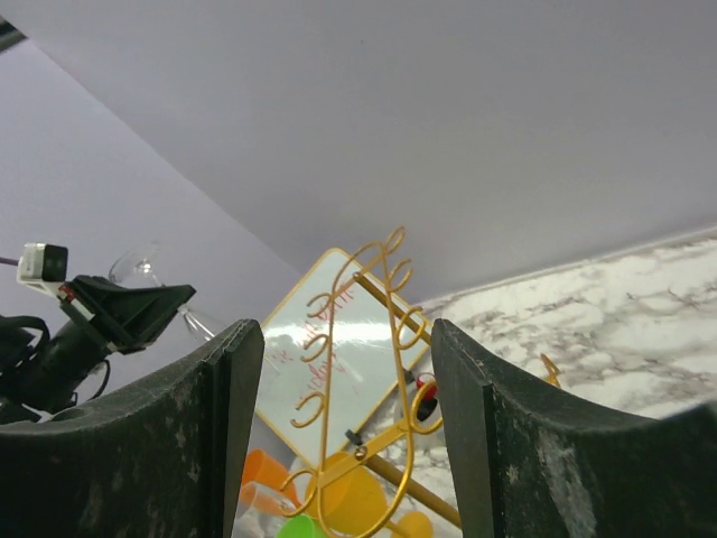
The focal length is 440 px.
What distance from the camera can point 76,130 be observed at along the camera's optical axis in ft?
2.869

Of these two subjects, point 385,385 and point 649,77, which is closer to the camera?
point 649,77

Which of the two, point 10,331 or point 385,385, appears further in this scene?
point 385,385

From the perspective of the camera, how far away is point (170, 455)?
0.258 feet

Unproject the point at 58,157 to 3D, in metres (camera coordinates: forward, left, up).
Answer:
(0.842, 0.588, 0.223)

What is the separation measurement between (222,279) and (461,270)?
52.4 centimetres

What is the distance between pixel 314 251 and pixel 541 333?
21.12 inches

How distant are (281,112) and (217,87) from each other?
12.5 cm

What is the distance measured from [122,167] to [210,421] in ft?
3.194

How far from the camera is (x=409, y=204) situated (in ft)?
2.633

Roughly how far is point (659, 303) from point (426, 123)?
1.348 ft

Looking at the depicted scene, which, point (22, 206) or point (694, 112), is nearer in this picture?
point (694, 112)

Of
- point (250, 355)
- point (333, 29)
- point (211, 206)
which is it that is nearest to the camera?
point (250, 355)

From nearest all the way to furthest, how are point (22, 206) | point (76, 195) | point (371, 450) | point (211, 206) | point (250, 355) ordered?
point (250, 355) < point (371, 450) < point (22, 206) < point (76, 195) < point (211, 206)

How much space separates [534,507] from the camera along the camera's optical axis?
0.063m

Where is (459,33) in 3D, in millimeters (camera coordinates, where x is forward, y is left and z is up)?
(545, -123, 299)

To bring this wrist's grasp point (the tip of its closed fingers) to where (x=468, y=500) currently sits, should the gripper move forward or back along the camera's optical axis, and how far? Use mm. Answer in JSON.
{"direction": "back", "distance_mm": 52}

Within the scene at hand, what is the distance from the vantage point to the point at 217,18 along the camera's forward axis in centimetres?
65.8

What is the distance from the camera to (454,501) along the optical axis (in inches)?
23.43

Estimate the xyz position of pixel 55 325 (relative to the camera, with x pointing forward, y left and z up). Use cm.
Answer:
(77.4, 54.7, -9.5)

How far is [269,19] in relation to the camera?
62.7cm

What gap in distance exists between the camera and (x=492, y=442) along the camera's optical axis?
78 millimetres

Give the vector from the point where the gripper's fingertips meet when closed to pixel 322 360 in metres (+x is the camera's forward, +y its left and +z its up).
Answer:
(0.703, 0.071, -0.151)

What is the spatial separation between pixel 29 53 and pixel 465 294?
99.1 centimetres

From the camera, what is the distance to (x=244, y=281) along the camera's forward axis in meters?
1.020

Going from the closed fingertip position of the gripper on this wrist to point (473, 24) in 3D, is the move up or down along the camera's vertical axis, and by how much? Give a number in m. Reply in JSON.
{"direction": "up", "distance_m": 0.323}

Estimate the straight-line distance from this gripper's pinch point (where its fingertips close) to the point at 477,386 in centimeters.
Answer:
6.8
